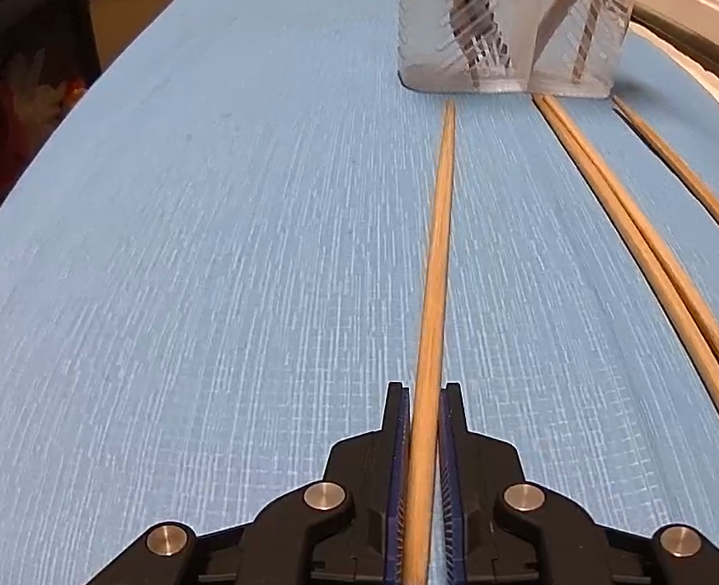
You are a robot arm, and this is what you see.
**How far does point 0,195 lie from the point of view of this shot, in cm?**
58.6 centimeters.

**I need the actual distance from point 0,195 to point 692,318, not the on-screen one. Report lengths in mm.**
Around 784 millimeters, point to point.

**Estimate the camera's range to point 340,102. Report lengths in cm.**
The camera is 26.8 centimeters from point 340,102.

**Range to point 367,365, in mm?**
144 millimeters.

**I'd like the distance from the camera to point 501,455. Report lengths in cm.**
Looks like 9.1 centimeters.

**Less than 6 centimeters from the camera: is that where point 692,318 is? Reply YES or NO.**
NO

